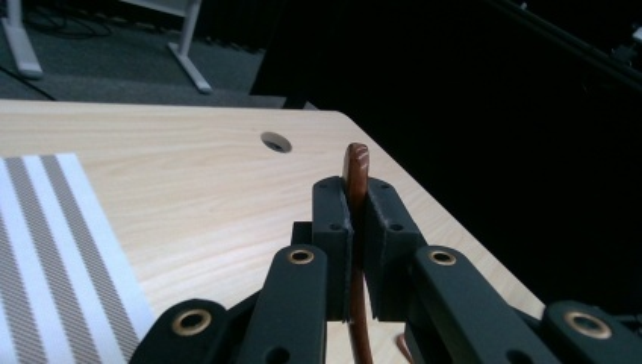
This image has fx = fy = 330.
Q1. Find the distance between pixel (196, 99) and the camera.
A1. 173 centimetres

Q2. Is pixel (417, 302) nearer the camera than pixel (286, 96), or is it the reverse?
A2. pixel (417, 302)

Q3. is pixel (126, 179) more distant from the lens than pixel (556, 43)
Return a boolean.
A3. false

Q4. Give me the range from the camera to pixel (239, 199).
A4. 37 centimetres

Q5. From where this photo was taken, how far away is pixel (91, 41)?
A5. 167 centimetres

